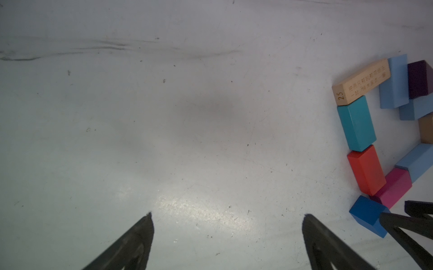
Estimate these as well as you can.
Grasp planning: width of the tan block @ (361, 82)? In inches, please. 1.1 inches.
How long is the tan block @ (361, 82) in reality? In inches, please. 3.0 inches.
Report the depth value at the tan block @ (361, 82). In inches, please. 7.0 inches.
